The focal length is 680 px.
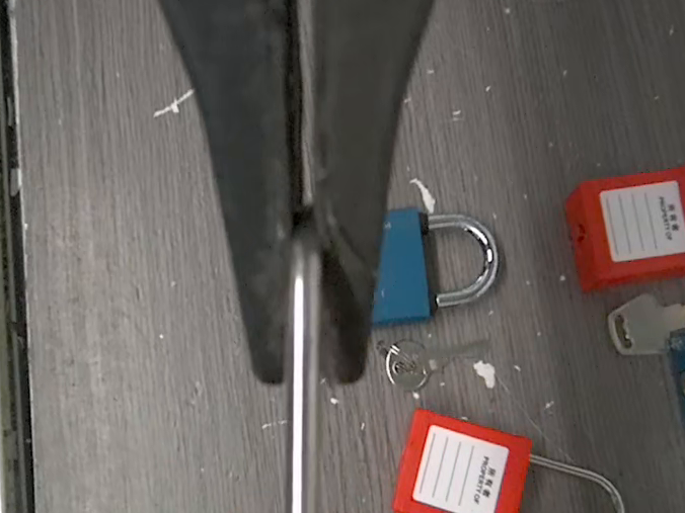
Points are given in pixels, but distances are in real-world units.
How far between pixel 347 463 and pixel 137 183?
147 millimetres

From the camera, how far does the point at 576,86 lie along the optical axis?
0.316 m

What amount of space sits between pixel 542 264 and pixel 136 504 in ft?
0.635

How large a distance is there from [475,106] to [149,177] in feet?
0.480

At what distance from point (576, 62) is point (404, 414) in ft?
0.539

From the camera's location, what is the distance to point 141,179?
30.4 cm

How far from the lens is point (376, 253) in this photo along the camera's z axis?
0.268 feet

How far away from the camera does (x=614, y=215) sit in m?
0.279

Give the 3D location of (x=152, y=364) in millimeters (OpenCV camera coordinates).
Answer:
(-82, 44, 282)

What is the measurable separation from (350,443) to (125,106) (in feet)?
0.568

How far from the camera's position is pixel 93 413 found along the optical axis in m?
0.277

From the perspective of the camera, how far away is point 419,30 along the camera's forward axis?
0.074 meters

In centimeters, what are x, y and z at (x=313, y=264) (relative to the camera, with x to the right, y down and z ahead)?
(-0.4, 0.1, 8.0)

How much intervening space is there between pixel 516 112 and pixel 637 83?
2.12 inches

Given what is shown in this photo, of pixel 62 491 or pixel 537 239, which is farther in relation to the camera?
pixel 537 239

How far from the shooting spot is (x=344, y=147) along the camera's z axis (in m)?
0.076

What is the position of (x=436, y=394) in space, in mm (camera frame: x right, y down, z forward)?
(37, 54, 279)

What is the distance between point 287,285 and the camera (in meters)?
0.082

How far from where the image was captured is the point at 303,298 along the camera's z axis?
0.080 metres

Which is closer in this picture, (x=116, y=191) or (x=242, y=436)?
(x=242, y=436)

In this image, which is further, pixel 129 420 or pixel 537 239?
pixel 537 239
